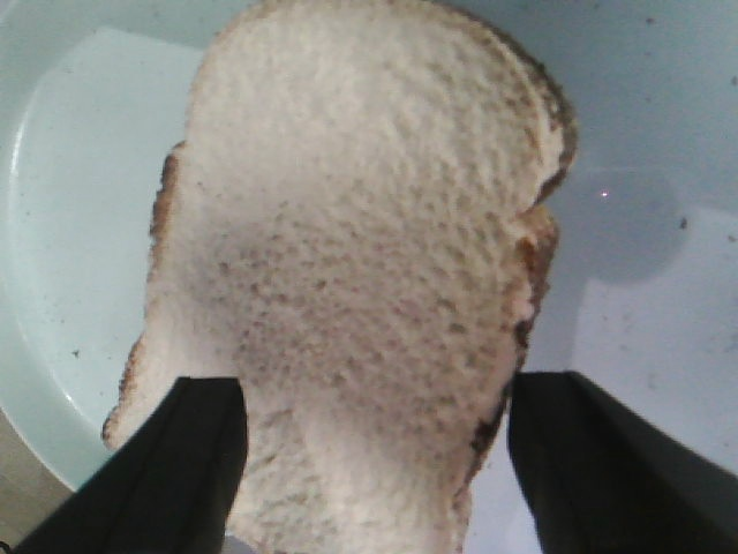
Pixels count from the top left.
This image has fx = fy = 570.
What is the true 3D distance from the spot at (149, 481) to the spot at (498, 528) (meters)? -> 0.114 m
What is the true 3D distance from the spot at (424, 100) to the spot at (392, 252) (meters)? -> 0.032 m
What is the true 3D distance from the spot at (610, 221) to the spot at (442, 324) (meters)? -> 0.057 m
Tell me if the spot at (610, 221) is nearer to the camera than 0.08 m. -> Nope
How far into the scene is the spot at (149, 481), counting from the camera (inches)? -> 3.3 in
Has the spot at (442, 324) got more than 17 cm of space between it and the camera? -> Nope
